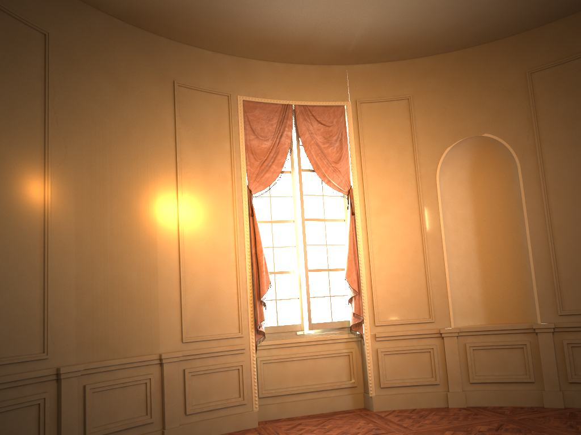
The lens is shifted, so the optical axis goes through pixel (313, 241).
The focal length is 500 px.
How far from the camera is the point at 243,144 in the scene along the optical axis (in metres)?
5.86

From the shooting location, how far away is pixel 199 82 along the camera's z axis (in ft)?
18.6

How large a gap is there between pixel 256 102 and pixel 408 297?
116 inches

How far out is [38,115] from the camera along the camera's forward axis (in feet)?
13.9

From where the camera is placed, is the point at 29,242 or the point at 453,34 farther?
the point at 453,34

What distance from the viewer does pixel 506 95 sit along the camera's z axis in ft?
19.5

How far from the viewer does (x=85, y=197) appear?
4541mm

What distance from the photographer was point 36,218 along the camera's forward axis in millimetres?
4096

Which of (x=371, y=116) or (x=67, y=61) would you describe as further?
(x=371, y=116)

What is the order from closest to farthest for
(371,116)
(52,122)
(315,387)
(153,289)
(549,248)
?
(52,122), (153,289), (549,248), (315,387), (371,116)

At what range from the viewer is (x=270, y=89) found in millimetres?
6119

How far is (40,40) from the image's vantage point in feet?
14.2

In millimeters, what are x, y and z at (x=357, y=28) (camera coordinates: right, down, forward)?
(481, -2355, 5578)

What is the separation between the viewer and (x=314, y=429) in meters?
5.15

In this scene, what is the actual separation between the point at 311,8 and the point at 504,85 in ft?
8.13

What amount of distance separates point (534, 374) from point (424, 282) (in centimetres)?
155

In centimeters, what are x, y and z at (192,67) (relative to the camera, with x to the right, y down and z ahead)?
(-136, -195, 566)

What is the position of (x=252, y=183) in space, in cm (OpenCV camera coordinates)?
(-71, -66, 584)

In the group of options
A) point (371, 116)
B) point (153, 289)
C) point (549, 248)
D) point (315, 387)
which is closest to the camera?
point (153, 289)

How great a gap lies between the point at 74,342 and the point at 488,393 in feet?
14.1

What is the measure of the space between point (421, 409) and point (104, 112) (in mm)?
4602

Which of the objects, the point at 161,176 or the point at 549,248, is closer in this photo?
the point at 161,176

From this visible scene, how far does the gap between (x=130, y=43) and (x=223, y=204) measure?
1.90 m
